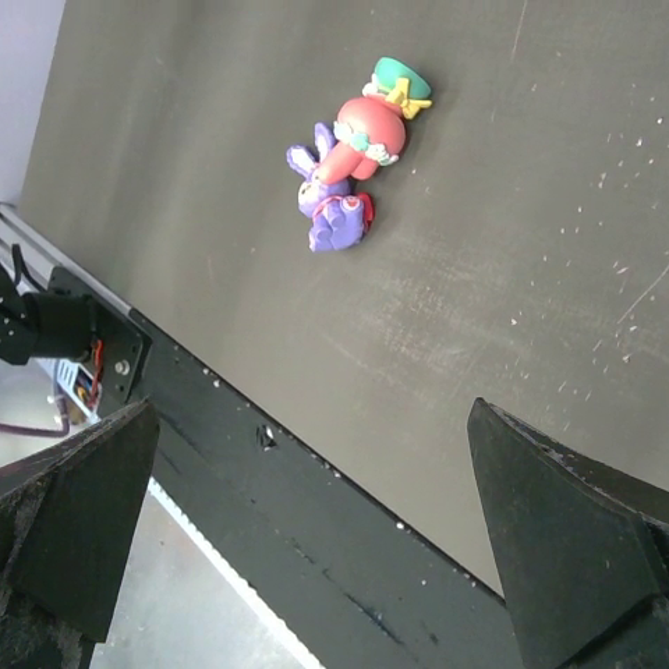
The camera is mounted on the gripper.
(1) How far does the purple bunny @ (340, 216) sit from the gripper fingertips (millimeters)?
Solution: My estimate: 199 millimeters.
